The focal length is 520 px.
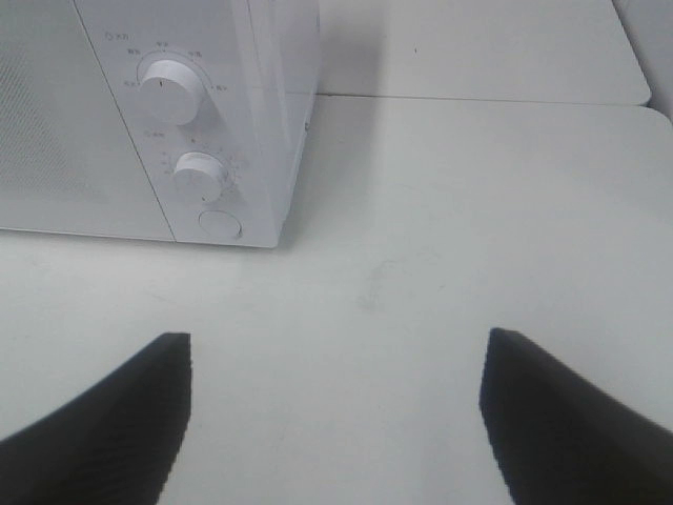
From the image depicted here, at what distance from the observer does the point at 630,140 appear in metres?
0.562

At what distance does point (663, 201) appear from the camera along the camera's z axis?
50.4 centimetres

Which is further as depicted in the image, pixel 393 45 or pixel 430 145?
pixel 393 45

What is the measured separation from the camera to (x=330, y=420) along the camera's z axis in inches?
14.54

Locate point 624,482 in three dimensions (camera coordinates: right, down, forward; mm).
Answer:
(37, 32, 68)

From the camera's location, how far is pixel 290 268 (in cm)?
45.7

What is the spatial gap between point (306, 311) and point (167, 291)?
120 mm

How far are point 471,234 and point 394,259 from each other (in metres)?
0.077

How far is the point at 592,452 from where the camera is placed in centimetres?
7.6

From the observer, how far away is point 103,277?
456 mm

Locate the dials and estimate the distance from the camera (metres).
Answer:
[172,91], 0.314 metres

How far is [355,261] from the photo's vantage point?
0.460 m

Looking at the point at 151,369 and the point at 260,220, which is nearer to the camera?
the point at 151,369

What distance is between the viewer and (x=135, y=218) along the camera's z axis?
1.437 feet

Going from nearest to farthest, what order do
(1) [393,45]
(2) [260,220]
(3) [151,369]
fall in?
(3) [151,369] → (2) [260,220] → (1) [393,45]

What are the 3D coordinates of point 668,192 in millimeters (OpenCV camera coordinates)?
(320, -39, 513)

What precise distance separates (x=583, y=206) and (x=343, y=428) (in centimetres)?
31.0

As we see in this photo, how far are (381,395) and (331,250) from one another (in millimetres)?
139
